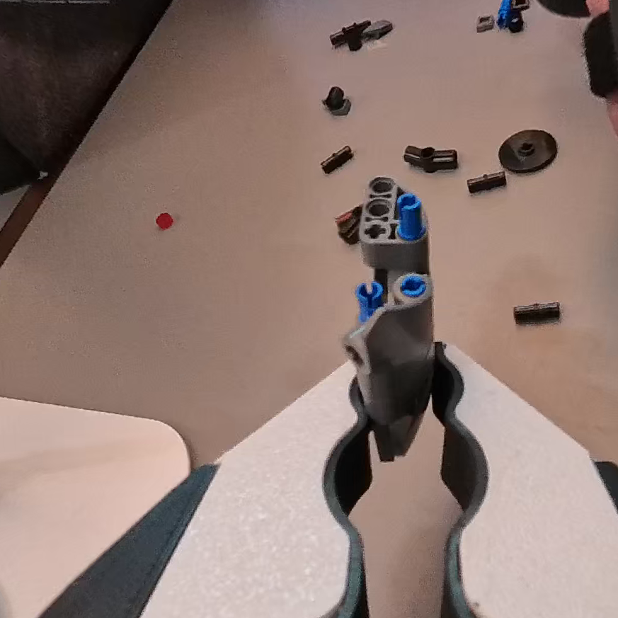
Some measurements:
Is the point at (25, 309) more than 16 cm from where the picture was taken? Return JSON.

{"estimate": true}

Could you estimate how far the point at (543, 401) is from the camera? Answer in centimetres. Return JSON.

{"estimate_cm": 18}

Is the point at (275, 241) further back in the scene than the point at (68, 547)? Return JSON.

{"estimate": true}

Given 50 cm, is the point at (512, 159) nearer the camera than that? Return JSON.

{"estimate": true}

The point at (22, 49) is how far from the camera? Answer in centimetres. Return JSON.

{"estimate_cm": 38}

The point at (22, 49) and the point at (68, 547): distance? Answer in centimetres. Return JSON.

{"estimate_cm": 29}

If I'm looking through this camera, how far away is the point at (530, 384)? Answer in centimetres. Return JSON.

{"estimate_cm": 18}

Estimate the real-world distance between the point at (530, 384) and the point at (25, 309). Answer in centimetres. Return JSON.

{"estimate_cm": 26}

